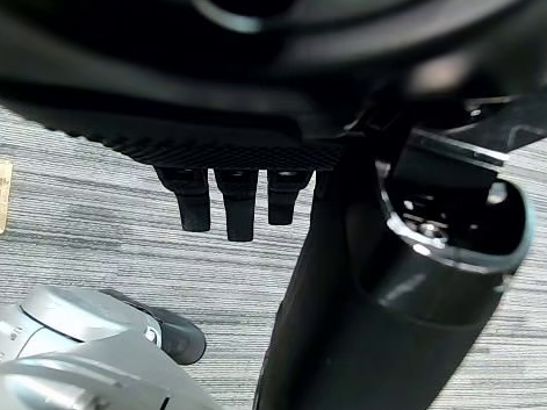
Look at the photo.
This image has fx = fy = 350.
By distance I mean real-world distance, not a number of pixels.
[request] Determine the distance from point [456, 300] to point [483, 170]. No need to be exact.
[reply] 3 cm
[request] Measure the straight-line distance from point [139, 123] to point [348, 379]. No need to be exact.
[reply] 7 cm
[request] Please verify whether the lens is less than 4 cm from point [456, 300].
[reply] nope
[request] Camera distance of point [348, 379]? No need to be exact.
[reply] 8 cm
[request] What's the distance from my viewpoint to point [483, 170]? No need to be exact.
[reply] 7 cm
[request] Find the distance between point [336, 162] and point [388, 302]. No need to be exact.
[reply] 3 cm
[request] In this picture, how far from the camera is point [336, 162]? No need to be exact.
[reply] 8 cm
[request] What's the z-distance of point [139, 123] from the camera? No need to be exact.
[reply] 7 cm
